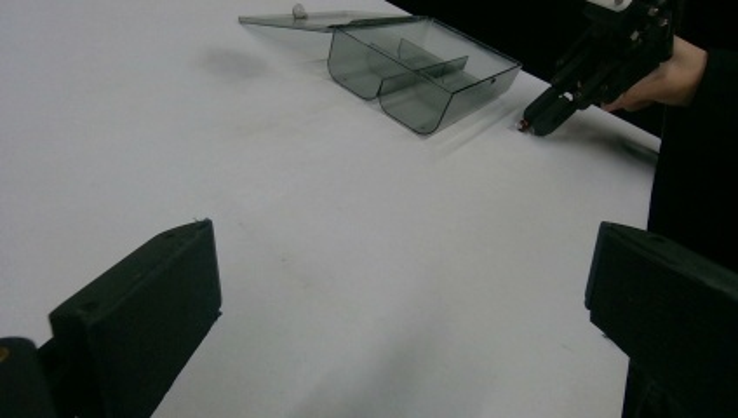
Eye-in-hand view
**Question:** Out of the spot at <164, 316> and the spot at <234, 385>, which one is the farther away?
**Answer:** spot at <234, 385>

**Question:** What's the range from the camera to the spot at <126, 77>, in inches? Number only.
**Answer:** 10.3

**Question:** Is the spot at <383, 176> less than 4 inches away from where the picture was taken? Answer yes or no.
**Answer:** No

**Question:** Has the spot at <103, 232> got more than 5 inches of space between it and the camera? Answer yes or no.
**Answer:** Yes

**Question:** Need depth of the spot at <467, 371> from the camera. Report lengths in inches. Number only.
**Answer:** 6.7

